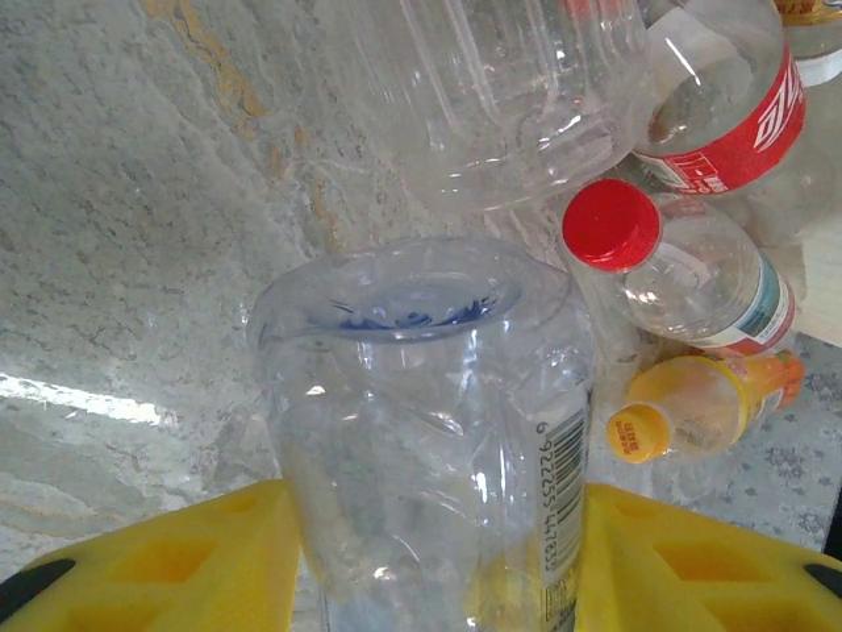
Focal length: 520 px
Assuming x increases rightward, does the red cap at x=612, y=223 have a smaller x-coordinate than the image's centre pixel?
(A) yes
(B) no
Answer: (B)
If you cut the photo in half but wanted to keep the red cap at x=612, y=223, which half would you throw away, left or right?
(A) right
(B) left
Answer: (B)
